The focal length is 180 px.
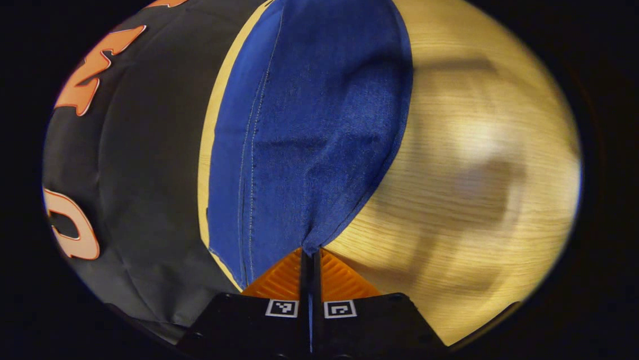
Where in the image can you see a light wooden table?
[473,194]

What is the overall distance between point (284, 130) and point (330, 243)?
0.13 m

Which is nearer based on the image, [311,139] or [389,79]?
[389,79]

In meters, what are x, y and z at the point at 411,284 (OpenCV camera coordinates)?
(0.066, 0.084, 0.095)

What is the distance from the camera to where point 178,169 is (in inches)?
16.70

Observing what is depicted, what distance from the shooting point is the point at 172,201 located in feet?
1.36

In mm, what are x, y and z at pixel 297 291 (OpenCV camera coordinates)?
(-11, 70, 81)

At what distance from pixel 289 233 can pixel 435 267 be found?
0.440ft

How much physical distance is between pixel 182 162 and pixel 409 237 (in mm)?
592

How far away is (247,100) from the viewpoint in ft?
0.77

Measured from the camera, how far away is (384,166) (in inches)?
4.44

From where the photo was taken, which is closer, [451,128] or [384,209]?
[451,128]

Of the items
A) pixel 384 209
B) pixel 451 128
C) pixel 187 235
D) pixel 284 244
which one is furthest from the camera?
pixel 187 235

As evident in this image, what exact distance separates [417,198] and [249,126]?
0.731 ft

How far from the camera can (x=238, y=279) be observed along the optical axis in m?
0.28

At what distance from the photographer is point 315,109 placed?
147mm

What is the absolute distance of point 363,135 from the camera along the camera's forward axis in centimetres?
11.6

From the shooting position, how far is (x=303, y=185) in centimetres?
15.4
